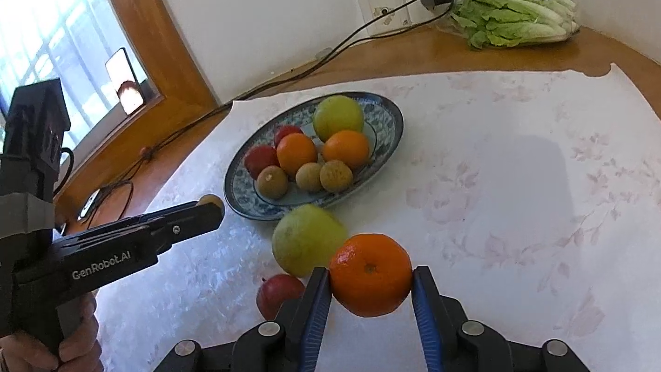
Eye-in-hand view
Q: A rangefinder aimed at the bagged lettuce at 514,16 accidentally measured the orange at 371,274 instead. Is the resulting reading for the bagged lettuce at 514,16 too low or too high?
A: Too low.
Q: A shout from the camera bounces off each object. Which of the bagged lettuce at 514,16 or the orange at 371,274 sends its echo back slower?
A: The bagged lettuce.
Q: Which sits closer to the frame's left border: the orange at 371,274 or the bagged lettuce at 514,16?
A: The orange.
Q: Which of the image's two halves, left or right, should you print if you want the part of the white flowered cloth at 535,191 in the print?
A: Right.
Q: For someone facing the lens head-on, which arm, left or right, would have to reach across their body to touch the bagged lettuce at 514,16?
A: Right.
